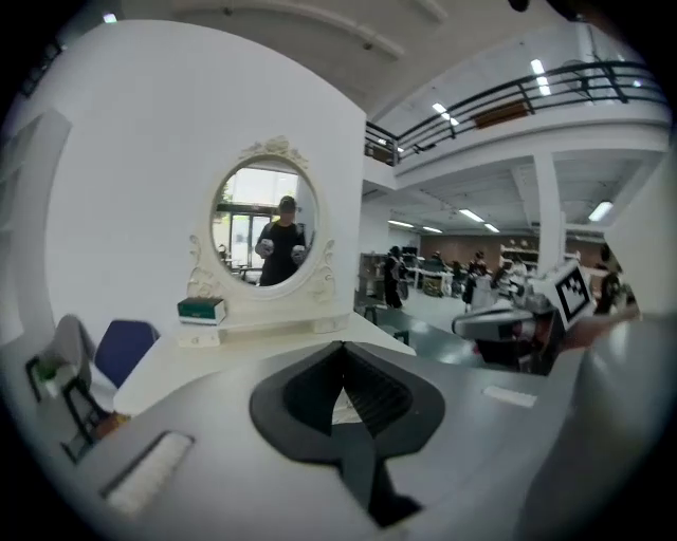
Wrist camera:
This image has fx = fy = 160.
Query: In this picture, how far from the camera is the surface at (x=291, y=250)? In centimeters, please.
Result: 68 cm
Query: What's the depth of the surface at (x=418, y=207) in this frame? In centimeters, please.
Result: 433 cm
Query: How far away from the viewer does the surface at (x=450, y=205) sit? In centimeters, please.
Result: 400 cm
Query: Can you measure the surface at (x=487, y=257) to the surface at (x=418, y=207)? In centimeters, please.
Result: 301 cm
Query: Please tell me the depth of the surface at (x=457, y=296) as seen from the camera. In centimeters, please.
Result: 479 cm
